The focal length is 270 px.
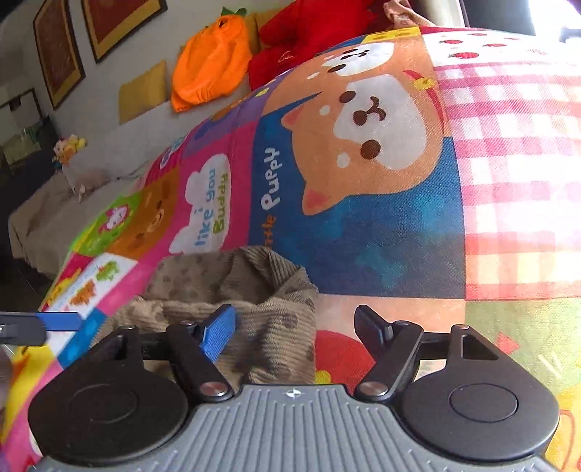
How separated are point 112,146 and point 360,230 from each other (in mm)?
1555

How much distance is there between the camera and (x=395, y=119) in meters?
0.179

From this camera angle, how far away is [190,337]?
82 millimetres

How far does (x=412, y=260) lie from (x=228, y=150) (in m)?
0.257

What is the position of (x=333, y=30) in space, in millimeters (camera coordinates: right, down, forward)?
(88, -507, 484)

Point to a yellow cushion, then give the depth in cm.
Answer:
(142,90), 104.0 cm

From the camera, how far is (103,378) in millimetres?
50

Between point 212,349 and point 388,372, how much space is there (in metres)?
0.066

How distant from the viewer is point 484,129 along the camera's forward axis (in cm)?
13.7

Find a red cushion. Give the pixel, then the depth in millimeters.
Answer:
[309,32], 512 millimeters

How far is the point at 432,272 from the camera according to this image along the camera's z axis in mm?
156

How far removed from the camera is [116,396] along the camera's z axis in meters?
0.045

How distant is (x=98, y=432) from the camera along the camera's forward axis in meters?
0.034

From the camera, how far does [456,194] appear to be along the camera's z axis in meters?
0.150

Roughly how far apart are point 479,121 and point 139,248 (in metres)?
0.460

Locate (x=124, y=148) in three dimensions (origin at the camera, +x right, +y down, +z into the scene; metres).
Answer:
(-0.894, -0.508, 1.145)

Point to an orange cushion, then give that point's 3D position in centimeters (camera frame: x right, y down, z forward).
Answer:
[210,69], at (-30.6, -63.6, 78.9)

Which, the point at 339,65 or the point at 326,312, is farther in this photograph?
the point at 339,65

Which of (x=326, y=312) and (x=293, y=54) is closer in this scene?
(x=326, y=312)
